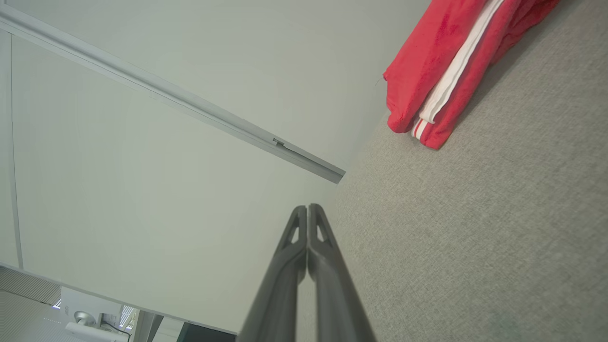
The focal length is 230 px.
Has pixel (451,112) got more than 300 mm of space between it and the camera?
No
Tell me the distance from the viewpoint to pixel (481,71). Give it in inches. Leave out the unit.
7.7
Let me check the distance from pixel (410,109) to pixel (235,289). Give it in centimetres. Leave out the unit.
101.8
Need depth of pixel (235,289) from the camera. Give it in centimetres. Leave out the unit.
102.1
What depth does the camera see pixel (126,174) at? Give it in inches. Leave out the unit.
30.8
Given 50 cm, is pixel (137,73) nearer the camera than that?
No
